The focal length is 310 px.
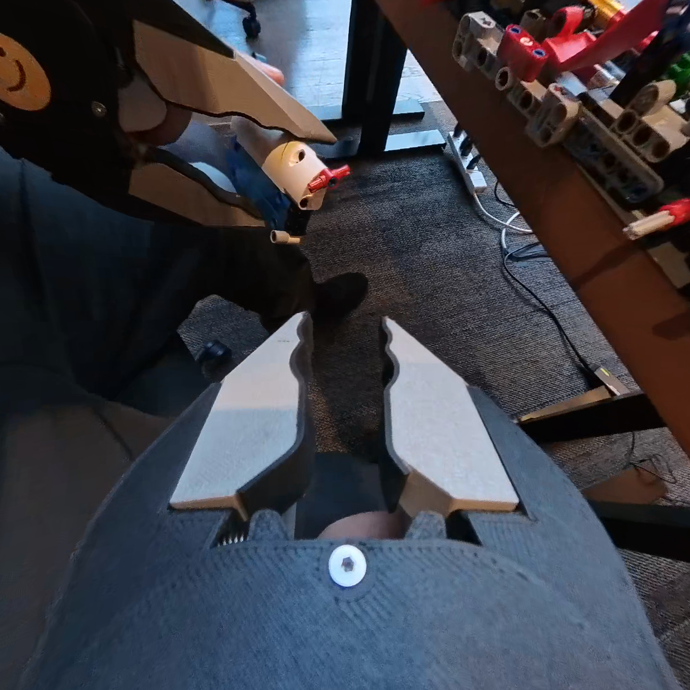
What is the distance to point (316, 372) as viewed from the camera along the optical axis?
0.798 meters

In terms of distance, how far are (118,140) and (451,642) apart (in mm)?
224

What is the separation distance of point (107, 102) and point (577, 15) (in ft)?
0.659

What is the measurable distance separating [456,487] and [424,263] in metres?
0.976

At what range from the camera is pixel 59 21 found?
12.7cm

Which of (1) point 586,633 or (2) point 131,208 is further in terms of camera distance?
(2) point 131,208

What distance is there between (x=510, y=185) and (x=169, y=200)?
0.188 m

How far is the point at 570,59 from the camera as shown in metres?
0.118

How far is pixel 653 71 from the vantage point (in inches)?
4.62

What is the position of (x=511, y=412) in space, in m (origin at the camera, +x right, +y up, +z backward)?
(0.429, -0.172, -0.798)

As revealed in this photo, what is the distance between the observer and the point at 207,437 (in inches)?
2.99

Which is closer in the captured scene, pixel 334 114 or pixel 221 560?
pixel 221 560

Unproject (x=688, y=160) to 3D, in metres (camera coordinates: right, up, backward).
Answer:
(0.116, 0.062, -0.106)

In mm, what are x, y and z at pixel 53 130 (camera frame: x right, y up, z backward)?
(-137, 101, -149)

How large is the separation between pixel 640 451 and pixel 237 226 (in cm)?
106.3

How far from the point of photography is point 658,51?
113mm

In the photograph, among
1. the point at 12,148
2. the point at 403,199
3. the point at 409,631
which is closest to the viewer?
the point at 409,631

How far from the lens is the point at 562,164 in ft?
0.440

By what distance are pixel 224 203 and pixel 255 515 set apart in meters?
0.189

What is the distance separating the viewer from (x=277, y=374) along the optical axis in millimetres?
97

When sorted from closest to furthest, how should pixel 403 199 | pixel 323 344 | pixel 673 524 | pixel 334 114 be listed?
pixel 673 524 < pixel 323 344 < pixel 403 199 < pixel 334 114

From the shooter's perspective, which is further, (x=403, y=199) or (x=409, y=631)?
(x=403, y=199)

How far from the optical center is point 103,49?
0.443 ft
